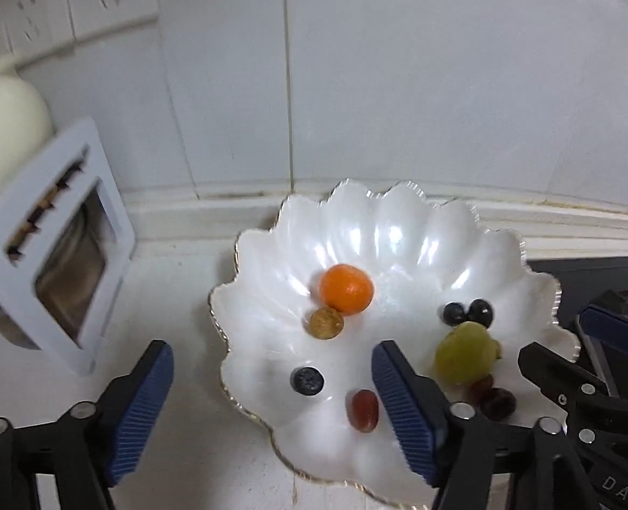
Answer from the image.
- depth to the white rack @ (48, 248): 18 centimetres
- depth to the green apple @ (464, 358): 21 centimetres
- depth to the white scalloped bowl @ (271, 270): 27 centimetres
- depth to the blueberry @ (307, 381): 23 centimetres
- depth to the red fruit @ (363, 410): 21 centimetres
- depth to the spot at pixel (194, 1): 20 centimetres
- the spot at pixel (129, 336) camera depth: 26 centimetres
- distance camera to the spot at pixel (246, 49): 24 centimetres
